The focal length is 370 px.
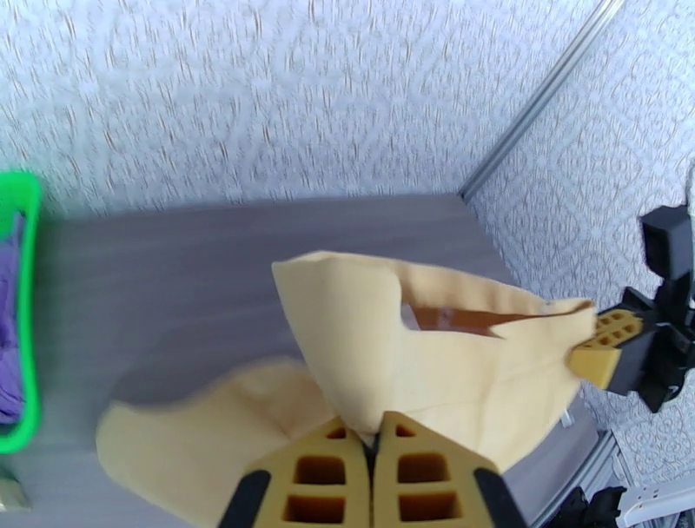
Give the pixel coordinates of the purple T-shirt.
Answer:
(7, 338)

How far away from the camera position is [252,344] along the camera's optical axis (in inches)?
18.41

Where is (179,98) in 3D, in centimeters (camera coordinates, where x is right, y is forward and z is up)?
(-23.0, 39.1, 20.5)

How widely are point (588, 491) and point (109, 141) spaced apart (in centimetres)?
107.0

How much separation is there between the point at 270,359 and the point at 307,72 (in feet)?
1.299

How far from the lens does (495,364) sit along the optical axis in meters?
0.201

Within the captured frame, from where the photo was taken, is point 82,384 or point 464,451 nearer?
point 464,451

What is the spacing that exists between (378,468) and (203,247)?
0.523 meters

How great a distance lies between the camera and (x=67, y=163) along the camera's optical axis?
1.170ft

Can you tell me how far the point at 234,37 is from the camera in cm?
36.0

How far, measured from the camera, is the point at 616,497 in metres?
0.347

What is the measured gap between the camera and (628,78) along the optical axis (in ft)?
1.680

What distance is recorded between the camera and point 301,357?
48.9 cm

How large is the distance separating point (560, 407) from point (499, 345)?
9.6 centimetres

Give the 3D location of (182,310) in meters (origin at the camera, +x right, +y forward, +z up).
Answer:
(-0.238, 0.448, -0.071)

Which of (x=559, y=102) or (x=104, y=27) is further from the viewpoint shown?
(x=559, y=102)

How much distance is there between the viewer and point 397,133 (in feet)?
2.113

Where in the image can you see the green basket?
(26,260)

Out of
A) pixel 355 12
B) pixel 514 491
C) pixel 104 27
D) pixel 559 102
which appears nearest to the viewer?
pixel 104 27

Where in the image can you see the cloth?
[392, 348]
